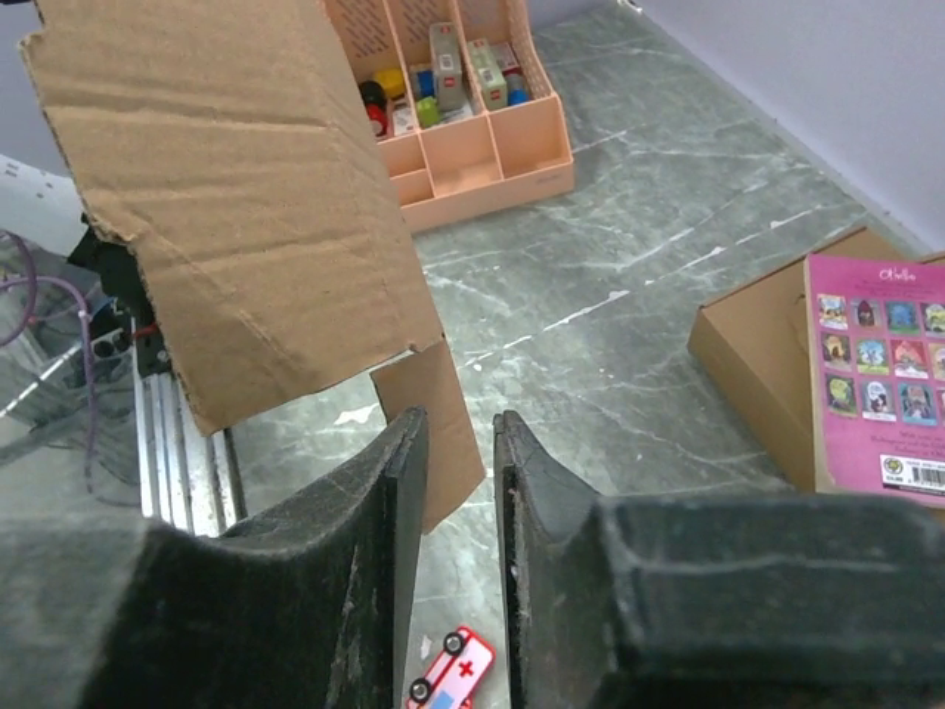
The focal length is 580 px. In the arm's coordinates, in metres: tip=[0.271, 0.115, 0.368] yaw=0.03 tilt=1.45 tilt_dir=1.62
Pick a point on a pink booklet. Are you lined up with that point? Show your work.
Pink booklet: at (877, 310)
Spot straight below the gripper: (552, 617)
Gap right in the image ≈ 0.264 m
Gap up in the image ≈ 0.195 m
Image right, in the arm's axes = (cos(yaw), sin(yaw)) = (cos(0.03), sin(0.03)) = (1.000, 0.030)
Image up, in the arm's axes = (-sin(yaw), cos(yaw)) = (-0.030, 1.000)
Move = gap right · image right + gap up · image up = 0.264 · (1.000, 0.030) + 0.195 · (-0.030, 1.000) = (0.258, 0.203) m
Goal = tip + move = (0.271, 0.115) + (0.258, 0.203) = (0.529, 0.318) m
Distance to move = √(0.258² + 0.203²) = 0.328 m
Lined up (within 0.02 m)? 0.328 ≥ 0.02, so no
